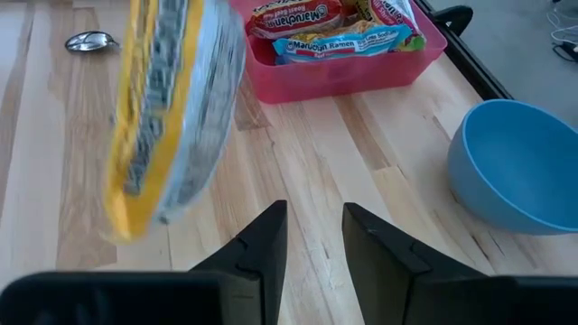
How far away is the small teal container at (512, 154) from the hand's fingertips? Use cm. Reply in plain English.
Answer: It's 34.8 cm.
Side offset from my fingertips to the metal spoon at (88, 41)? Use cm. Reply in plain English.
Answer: Roughly 26.3 cm to the left for the metal spoon at (88, 41).
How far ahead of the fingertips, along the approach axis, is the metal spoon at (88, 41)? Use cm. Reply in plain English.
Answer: About 30.0 cm, forward only.
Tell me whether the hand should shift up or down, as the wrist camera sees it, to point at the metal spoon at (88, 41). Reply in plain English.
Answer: Up, in the image.
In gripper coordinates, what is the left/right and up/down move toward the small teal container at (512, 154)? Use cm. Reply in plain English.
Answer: To center the small teal container at (512, 154) on the tool axis, the gripper moves 25.3 cm to the right and 5.6 cm down.
